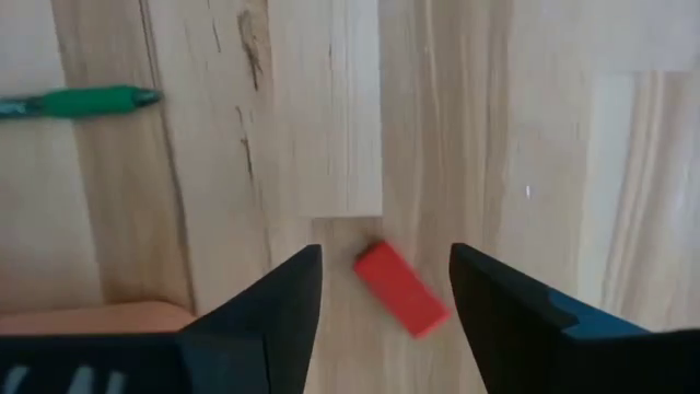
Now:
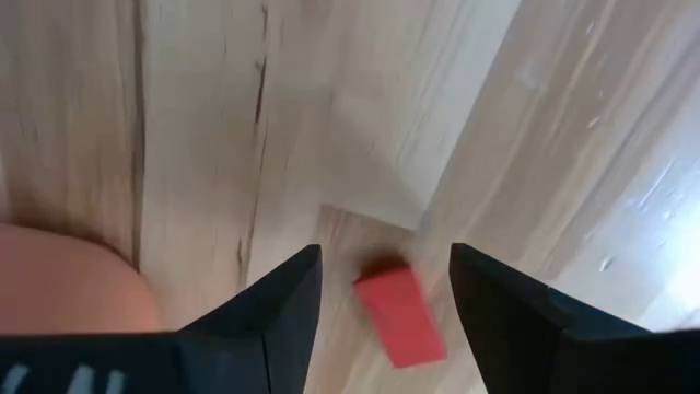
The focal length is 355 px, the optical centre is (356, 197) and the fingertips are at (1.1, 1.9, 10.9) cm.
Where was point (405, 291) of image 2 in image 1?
[391, 262]
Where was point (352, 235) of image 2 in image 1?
[339, 234]
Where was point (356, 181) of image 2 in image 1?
[327, 194]
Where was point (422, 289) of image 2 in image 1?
[404, 257]
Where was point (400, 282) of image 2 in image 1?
[385, 255]
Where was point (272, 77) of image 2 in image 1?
[254, 147]
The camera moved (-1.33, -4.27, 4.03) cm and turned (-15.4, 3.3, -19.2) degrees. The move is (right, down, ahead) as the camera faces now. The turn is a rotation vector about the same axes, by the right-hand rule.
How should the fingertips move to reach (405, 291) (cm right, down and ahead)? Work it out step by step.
In image 1: (391, 262)
Lens distortion: small
Without the rotation = (391, 262) rotated by (15.4, -3.3, 19.2) degrees = (363, 172)
Disparity in y = 172 - 291 = -119 px
Pixels from centre = 172 - 197 = -25 px
Depth = (focal length · move down - pixels from centre · move ahead) / disparity = (355 · (-4.27) - (-25) · 4.03) / (-119) = (-1515.85 - (-100.75)) / (-119) = -1415.1 / (-119) = 11.9 cm
Right of the camera = (x - centre x) · depth / focal length = (405 - 356) · 11.9 / 355 = 1.6 cm
Down from the camera = (y - centre y) · depth / focal length = (291 - 197) · 11.9 / 355 = 3.2 cm
Offset = (right, down, depth) - fingertips = (1.6, 3.2, 11.9) - (1.1, 1.9, 10.9) = (0.5, 1.3, 1.0) cm
Between the fingers? maybe
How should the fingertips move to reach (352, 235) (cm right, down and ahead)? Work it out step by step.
In image 1: (339, 234)
Lens distortion: small
Without the rotation = (339, 234) rotated by (15.4, -3.3, 19.2) degrees = (323, 128)
Disparity in y = 128 - 235 = -107 px
Pixels from centre = 128 - 197 = -69 px
Depth = (focal length · move down - pixels from centre · move ahead) / disparity = (355 · (-4.27) - (-69) · 4.03) / (-107) = (-1515.85 - (-278.07)) / (-107) = -1237.78 / (-107) = 11.6 cm
Right of the camera = (x - centre x) · depth / focal length = (352 - 356) · 11.6 / 355 = -0.1 cm
Down from the camera = (y - centre y) · depth / focal length = (235 - 197) · 11.6 / 355 = 1.2 cm
Offset = (right, down, depth) - fingertips = (-0.1, 1.2, 11.6) - (1.1, 1.9, 10.9) = (-1.2, -0.7, 0.7) cm
Between the fingers? maybe
